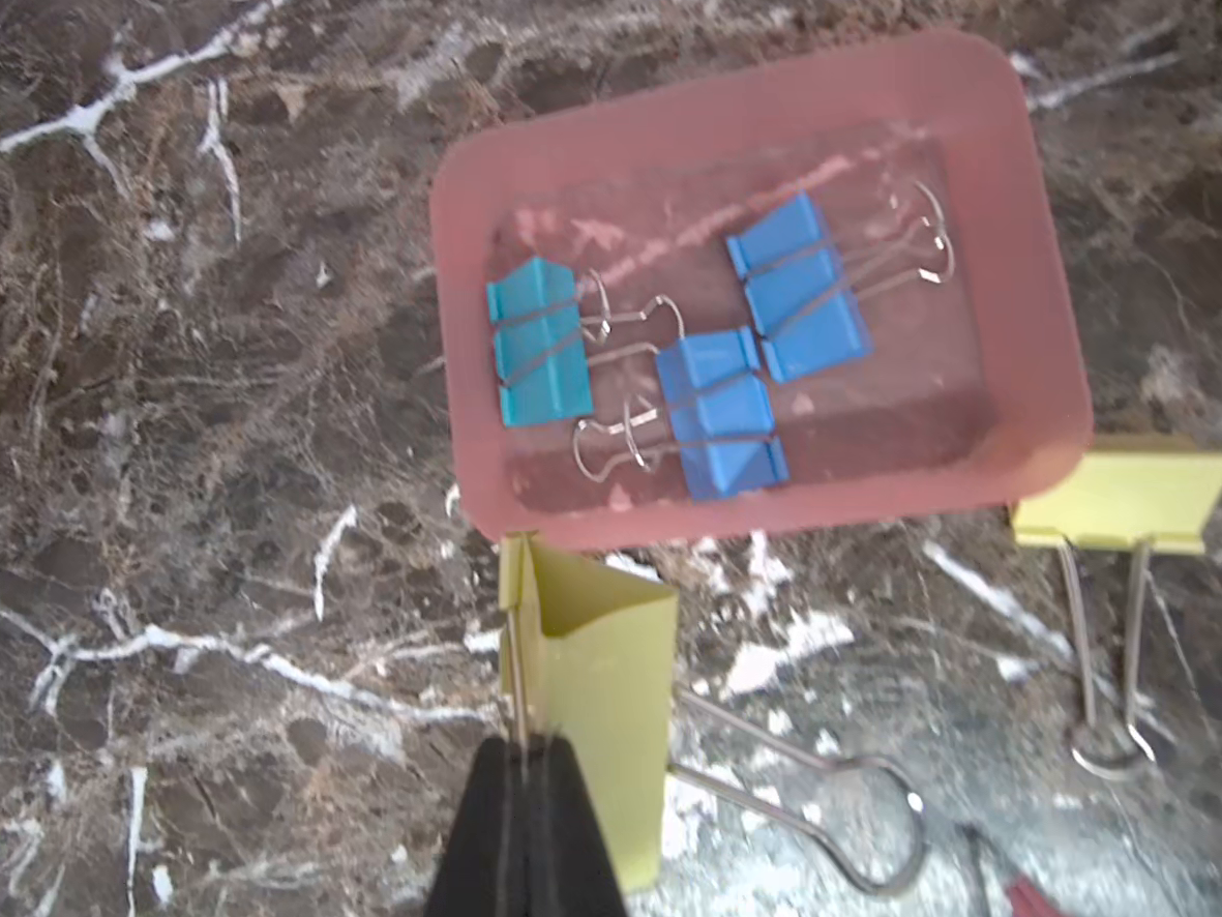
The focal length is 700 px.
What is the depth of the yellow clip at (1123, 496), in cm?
21.5
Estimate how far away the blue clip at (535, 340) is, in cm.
25.2
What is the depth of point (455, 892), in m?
0.066
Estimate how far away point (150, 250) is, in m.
0.304
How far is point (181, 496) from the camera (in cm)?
28.8
